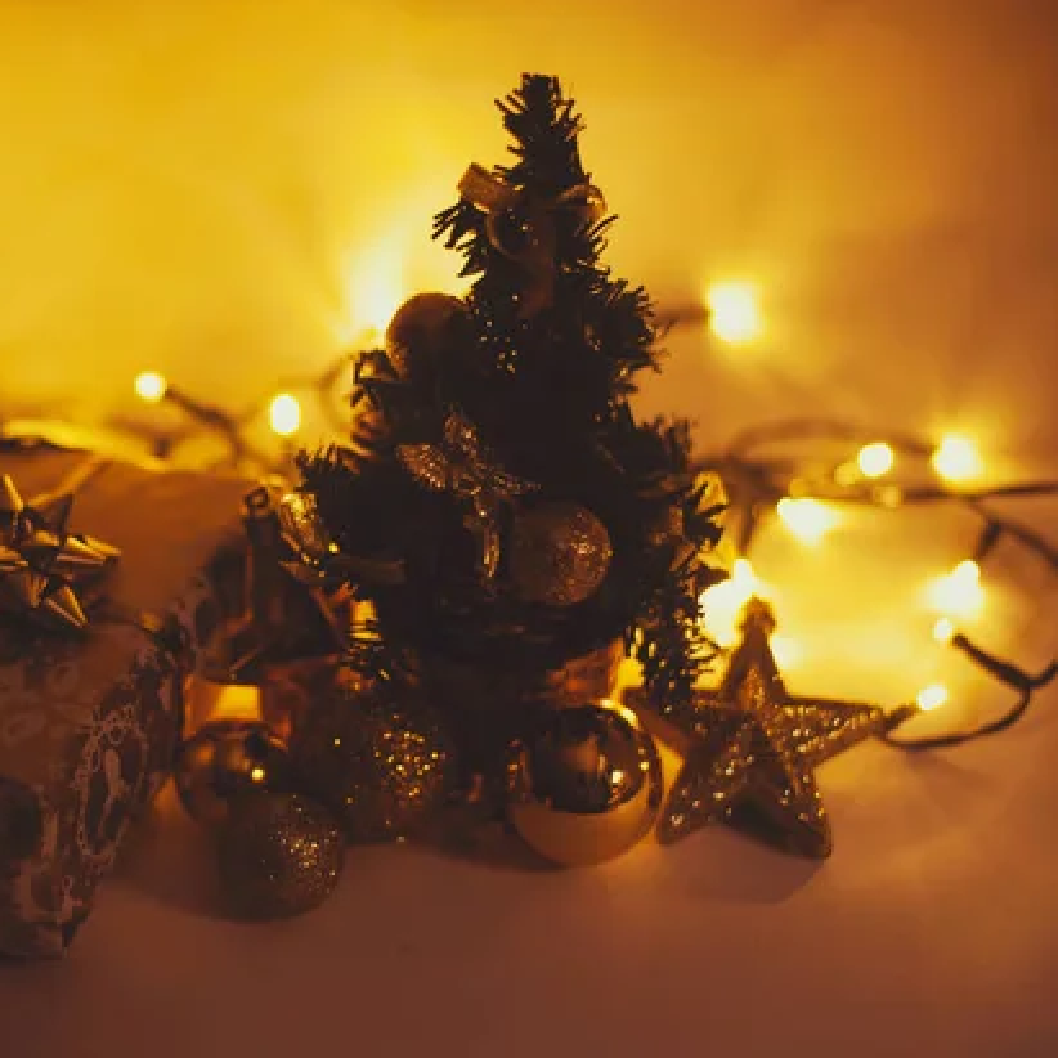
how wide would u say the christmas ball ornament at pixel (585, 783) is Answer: 1.9 inches
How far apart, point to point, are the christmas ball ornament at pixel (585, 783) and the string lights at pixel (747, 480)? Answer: 8.6 inches
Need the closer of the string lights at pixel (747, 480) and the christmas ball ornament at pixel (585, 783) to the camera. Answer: The christmas ball ornament
